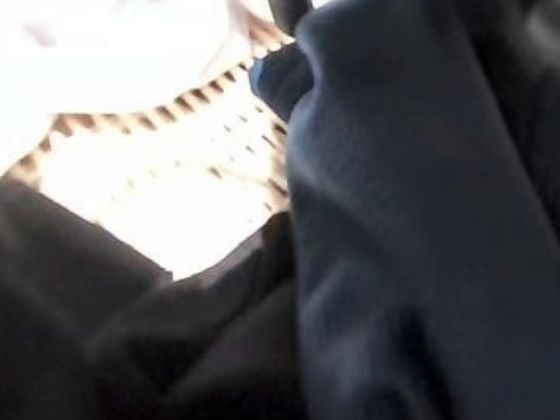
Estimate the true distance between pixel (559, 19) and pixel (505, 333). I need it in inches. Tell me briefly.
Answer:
The segment joining pixel (559, 19) and pixel (505, 333) has a length of 1.9 in.
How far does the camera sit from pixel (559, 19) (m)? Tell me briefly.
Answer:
The z-distance from the camera to pixel (559, 19) is 0.051 m.
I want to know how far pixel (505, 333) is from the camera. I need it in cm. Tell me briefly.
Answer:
The z-distance from the camera to pixel (505, 333) is 7.6 cm.
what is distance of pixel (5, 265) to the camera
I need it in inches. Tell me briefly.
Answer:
In camera coordinates, pixel (5, 265) has a depth of 4.3 in.
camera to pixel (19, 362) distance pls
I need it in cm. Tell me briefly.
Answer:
The estimated depth of pixel (19, 362) from the camera is 9.9 cm.
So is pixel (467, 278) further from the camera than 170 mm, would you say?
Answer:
no
